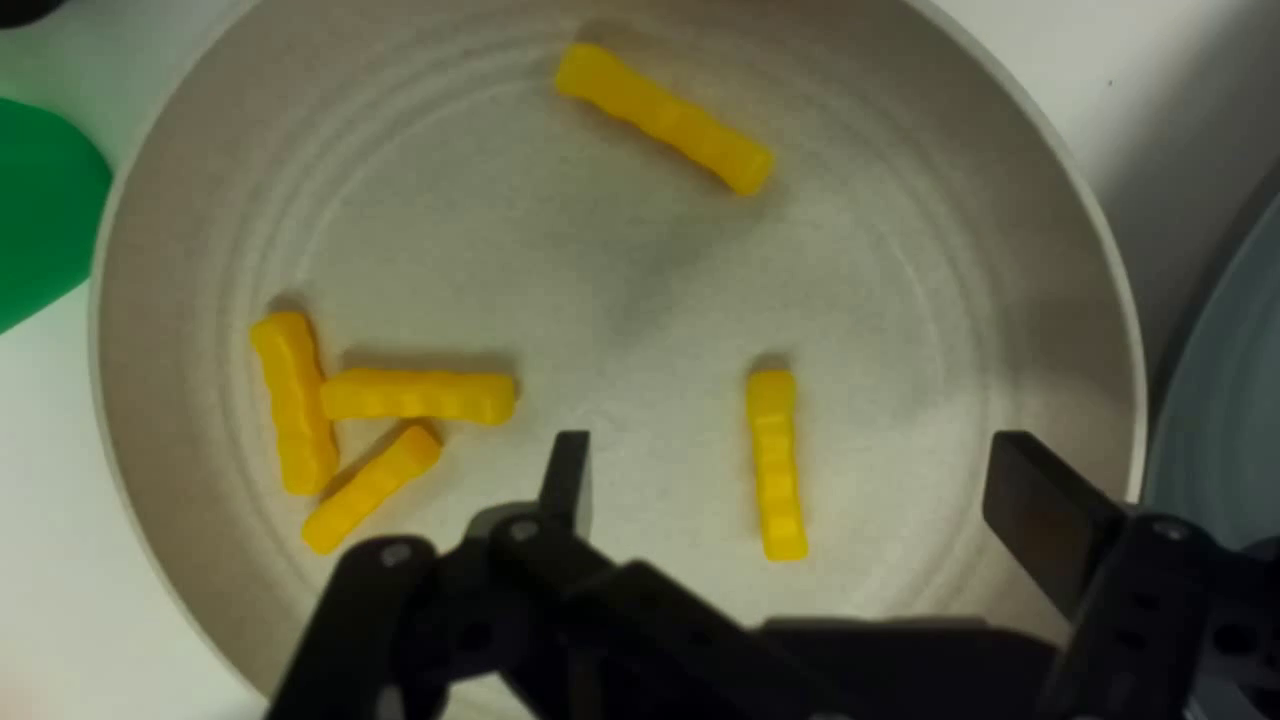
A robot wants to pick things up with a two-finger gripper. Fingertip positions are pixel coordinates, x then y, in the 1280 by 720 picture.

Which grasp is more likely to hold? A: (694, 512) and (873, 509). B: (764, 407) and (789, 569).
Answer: A

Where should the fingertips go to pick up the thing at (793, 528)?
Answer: [[715, 464], [838, 458]]

